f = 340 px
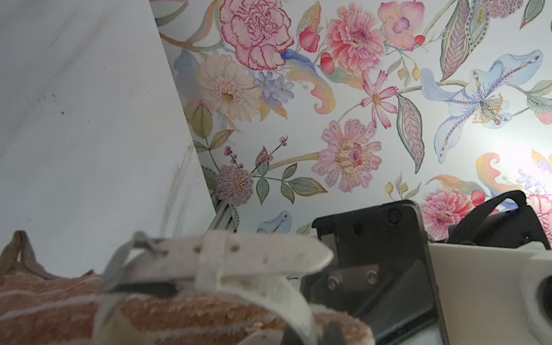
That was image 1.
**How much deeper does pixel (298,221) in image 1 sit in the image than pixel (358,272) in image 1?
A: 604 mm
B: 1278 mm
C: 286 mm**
A: 604 mm

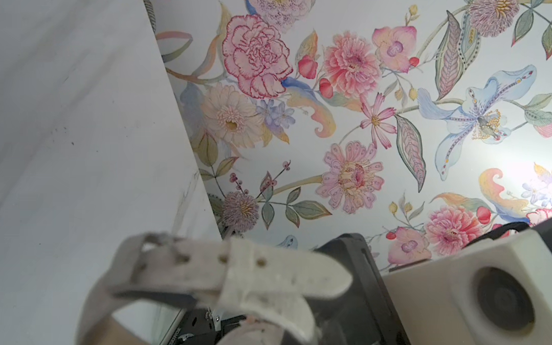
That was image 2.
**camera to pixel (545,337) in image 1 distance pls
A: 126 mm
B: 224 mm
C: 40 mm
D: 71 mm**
A: 126 mm

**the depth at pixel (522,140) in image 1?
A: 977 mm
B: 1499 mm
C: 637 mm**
C: 637 mm

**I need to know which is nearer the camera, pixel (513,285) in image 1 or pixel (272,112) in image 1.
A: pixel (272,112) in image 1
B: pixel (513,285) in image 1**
B: pixel (513,285) in image 1

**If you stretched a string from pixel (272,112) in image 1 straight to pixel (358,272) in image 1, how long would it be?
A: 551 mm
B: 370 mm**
A: 551 mm

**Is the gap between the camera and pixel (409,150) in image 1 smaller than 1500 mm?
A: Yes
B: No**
A: Yes

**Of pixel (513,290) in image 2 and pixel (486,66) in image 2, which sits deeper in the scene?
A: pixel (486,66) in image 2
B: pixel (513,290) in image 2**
A: pixel (486,66) in image 2

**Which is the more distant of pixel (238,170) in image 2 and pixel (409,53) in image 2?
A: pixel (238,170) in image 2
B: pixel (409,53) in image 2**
A: pixel (238,170) in image 2

